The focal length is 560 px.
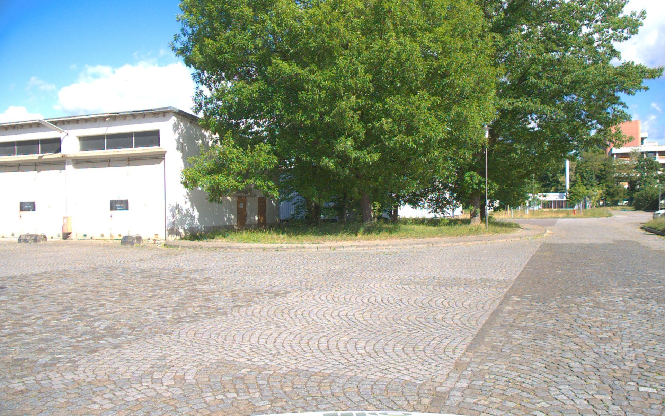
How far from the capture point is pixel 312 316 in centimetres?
781

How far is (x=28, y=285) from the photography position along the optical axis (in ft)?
38.9

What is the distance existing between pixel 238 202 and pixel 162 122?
20.4ft

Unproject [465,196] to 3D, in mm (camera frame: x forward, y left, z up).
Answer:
(37706, -8599, 558)

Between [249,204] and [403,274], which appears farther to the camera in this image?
[249,204]

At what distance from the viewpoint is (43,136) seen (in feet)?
91.4

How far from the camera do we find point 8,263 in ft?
56.4

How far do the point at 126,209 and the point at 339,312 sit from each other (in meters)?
20.6

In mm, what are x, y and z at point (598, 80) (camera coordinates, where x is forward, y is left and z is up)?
(29738, -13853, 6271)

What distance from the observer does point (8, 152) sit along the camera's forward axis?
100ft

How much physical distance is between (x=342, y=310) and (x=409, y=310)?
0.99m

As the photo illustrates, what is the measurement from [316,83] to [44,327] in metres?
14.1

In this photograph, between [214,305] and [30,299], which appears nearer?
[214,305]

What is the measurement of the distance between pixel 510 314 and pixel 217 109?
58.0 ft

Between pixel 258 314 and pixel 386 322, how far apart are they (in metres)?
1.93

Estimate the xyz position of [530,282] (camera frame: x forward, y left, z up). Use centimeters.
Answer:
(1087, -375, -144)

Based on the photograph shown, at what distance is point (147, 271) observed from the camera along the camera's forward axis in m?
14.2

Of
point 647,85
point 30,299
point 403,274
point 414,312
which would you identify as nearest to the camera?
point 414,312

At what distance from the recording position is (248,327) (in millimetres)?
7176

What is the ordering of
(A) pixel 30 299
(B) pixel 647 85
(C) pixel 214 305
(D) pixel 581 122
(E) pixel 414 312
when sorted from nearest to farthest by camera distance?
1. (E) pixel 414 312
2. (C) pixel 214 305
3. (A) pixel 30 299
4. (B) pixel 647 85
5. (D) pixel 581 122

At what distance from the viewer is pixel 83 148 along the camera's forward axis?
27105 mm

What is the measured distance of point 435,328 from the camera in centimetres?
702
